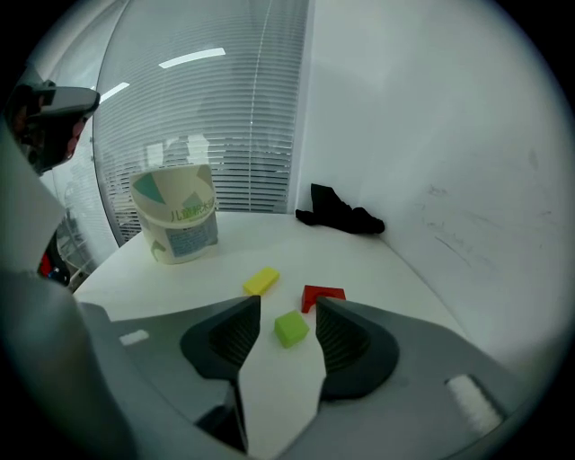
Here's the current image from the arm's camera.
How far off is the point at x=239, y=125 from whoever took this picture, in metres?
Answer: Close to 0.413m.
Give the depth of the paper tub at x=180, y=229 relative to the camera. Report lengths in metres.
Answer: Somewhere near 0.217m.
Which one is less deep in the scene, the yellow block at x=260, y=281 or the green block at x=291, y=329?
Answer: The green block is closer to the camera.
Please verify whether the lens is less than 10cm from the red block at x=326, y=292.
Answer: no
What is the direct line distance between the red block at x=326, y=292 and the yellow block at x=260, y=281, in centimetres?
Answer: approx 10.6cm
